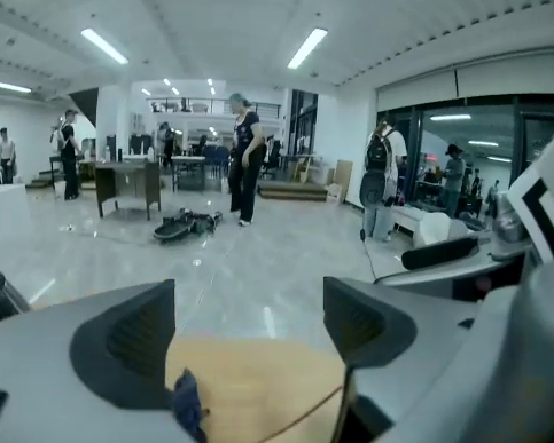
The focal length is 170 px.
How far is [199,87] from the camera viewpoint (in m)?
3.74

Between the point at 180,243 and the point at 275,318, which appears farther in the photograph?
the point at 180,243

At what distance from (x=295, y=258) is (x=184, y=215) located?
128.7 cm

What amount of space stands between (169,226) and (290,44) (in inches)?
127.80

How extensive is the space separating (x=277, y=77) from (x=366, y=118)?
84.03 inches

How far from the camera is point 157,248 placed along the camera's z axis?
136.8cm

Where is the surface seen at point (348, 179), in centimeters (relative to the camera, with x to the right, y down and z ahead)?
(162.3, -92.0, 375.4)

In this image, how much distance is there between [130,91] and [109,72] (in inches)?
25.75

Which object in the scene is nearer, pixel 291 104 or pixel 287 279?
pixel 287 279

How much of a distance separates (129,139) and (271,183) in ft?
12.01

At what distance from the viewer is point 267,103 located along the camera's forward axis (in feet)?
15.00

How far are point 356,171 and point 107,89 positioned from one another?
6.23m

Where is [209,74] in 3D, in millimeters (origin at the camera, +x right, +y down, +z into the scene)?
(-1368, -3149, 2713)

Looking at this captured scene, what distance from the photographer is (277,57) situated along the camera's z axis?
2.36 meters

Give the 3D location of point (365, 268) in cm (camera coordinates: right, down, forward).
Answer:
(84.8, 46.0, 160.9)

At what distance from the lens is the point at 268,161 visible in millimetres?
4704

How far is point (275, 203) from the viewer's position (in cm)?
334.7

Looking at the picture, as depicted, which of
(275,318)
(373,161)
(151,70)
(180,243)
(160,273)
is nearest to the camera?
(275,318)

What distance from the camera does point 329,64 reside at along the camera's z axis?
2.50 m

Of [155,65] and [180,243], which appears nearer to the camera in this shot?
[180,243]

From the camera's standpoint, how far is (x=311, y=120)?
15.230 ft

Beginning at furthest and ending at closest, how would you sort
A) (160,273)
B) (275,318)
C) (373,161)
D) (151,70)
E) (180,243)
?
(151,70), (373,161), (180,243), (160,273), (275,318)

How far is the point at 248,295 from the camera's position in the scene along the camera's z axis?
1124mm
